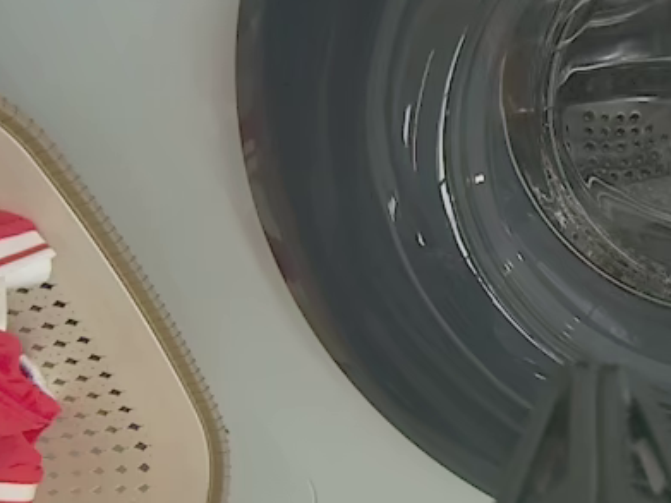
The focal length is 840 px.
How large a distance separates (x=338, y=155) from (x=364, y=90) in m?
0.032

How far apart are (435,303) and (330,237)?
66mm

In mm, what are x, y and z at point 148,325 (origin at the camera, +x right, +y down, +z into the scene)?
(-91, 39, 467)

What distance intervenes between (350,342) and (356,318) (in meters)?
0.013

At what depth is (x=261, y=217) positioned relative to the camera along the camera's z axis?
0.422 m

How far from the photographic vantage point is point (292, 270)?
42.6 cm

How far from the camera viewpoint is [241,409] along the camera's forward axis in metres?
0.526

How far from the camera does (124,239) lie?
48.7 centimetres

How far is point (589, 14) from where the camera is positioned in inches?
15.68

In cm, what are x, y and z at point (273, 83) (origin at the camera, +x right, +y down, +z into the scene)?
(-2.4, -7.2, 38.9)

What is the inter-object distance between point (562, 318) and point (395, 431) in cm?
12.0

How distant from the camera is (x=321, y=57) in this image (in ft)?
1.258

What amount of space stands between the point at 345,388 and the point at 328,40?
20.4 cm

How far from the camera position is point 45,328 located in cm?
46.3

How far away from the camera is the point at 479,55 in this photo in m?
0.418

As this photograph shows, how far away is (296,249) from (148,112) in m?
0.099

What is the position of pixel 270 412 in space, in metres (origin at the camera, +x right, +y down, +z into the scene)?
(-0.036, 0.096, 0.521)

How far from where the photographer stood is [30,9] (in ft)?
1.458
